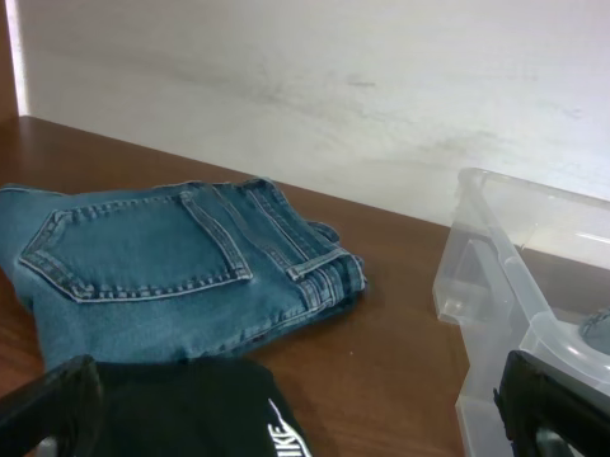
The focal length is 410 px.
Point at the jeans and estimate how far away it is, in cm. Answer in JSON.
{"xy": [167, 273], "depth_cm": 31.1}
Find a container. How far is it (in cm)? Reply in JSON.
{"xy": [555, 254], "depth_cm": 43.1}
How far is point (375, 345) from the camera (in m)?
0.368
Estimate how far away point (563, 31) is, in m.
0.489
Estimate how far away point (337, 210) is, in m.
0.596
